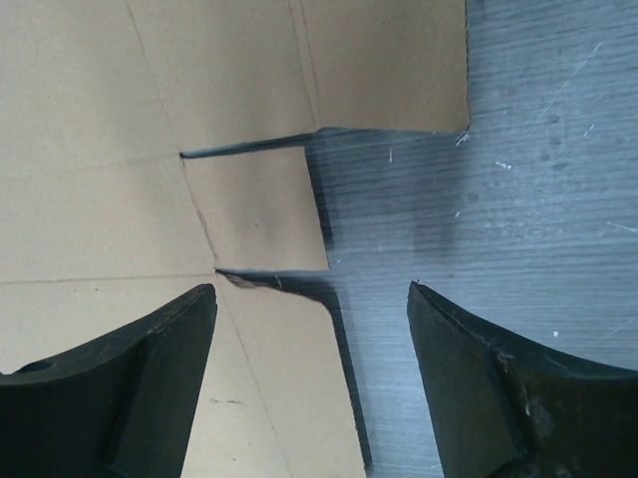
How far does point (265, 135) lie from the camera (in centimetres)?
15.7

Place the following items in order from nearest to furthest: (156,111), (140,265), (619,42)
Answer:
1. (619,42)
2. (156,111)
3. (140,265)

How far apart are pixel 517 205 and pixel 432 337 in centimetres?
6.5

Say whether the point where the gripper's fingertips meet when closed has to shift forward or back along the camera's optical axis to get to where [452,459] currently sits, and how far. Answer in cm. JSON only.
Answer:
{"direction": "back", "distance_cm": 4.5}

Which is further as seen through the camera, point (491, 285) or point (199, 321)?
point (491, 285)

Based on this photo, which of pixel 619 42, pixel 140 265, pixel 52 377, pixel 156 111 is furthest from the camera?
pixel 140 265

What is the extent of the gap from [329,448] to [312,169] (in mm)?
187

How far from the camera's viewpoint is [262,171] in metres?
0.17

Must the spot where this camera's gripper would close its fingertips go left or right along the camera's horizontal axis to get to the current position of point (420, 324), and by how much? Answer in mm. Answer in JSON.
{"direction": "right", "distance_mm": 38}

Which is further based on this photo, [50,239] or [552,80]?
[50,239]

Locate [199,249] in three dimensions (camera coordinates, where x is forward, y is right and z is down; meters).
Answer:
(0.194, -0.056, 0.003)

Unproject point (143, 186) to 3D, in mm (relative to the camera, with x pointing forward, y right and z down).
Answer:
(184, -80, -27)

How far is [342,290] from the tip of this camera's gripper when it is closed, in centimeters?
4.0

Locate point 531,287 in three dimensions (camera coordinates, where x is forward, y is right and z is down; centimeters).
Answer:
(16.2, 9.1, 1.8)

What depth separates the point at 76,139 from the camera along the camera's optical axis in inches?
7.06

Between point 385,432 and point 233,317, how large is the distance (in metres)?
0.11

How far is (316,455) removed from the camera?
0.26 meters

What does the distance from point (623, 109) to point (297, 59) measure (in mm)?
108

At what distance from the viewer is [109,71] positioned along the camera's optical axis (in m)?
0.16

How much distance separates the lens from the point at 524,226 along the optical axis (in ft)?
0.49

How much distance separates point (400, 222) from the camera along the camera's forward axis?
0.531 feet

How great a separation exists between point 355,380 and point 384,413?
0.095ft

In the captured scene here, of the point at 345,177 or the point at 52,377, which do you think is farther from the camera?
the point at 345,177

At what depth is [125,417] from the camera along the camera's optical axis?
8.1cm

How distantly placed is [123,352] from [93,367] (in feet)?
0.04

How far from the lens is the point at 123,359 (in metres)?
0.08

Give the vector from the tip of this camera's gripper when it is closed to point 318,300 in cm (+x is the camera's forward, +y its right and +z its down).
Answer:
(4.3, 0.5, 1.0)
